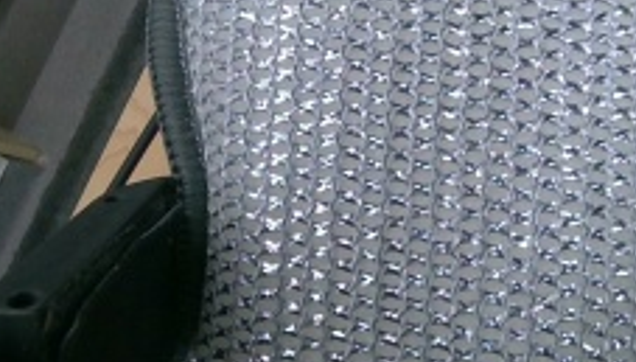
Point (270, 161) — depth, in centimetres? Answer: 8.2
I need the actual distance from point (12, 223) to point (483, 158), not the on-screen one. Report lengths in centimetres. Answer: 147.1
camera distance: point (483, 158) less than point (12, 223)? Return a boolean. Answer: true
